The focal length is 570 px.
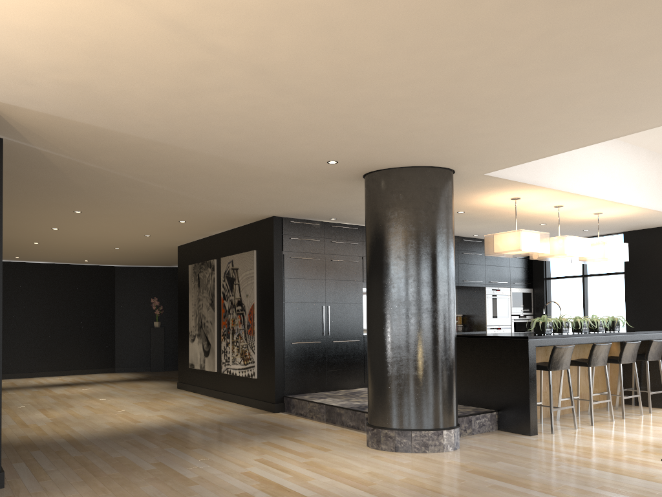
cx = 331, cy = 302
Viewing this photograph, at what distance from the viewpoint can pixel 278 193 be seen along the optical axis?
21.6ft

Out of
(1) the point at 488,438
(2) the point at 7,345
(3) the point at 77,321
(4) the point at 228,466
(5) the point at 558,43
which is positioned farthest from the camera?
(3) the point at 77,321

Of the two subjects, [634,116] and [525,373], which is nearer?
[634,116]

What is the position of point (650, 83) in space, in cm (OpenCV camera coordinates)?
(202, -139, 360)

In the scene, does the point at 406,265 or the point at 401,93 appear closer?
the point at 401,93

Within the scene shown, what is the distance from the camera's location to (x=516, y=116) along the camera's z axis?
13.6ft

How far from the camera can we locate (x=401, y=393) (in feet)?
17.9

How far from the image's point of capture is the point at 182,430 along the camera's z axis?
21.9ft

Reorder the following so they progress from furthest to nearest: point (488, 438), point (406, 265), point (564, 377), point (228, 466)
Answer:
1. point (564, 377)
2. point (488, 438)
3. point (406, 265)
4. point (228, 466)

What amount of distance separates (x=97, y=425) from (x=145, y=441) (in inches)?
52.1

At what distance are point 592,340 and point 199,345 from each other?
630cm

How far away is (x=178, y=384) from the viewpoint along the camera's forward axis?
35.7 feet

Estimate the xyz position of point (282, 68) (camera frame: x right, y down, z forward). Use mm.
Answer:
(-281, -1368, 3334)

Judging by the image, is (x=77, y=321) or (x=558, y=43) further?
(x=77, y=321)

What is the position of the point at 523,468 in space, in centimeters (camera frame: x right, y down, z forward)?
(162, 139, 480)

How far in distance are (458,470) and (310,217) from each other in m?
4.46

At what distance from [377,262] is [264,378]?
10.6ft

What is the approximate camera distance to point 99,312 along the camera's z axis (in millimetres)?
14416

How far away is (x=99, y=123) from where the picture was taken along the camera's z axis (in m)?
4.20

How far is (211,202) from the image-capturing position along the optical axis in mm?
7058

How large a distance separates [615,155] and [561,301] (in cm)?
411

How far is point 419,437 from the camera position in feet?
17.7

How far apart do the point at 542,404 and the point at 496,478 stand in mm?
3015
